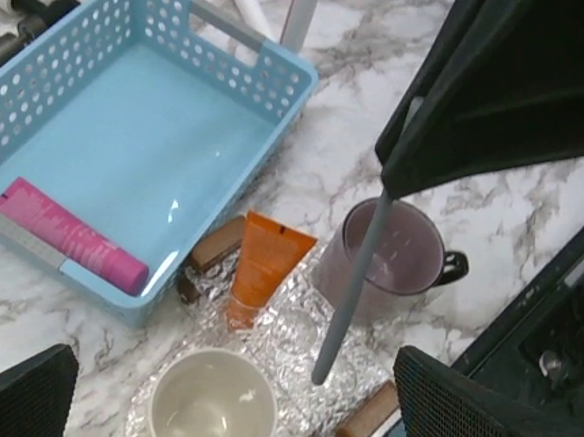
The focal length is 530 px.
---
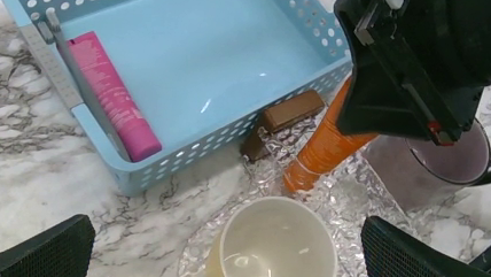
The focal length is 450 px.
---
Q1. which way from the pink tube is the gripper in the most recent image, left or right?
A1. right

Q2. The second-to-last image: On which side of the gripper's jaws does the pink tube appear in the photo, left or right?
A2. left

